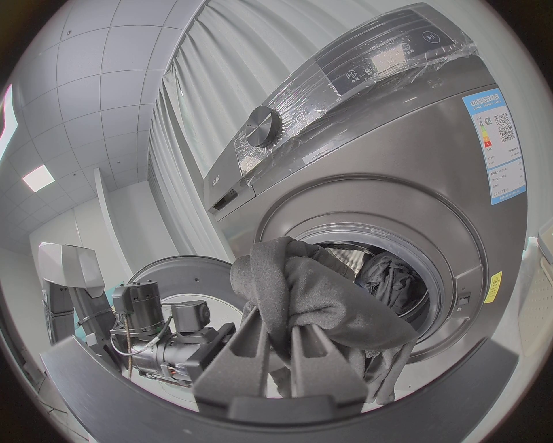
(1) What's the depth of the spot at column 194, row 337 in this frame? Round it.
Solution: Close to 12 cm.
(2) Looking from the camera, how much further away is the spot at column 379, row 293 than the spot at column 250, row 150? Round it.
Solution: That's about 10 cm.
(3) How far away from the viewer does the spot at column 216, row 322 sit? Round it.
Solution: 30 cm or so.
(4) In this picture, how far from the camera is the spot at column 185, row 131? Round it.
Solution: It's 117 cm away.
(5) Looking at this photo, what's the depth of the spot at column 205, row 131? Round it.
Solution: 108 cm or so.
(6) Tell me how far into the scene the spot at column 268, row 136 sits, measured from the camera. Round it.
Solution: That's 18 cm.
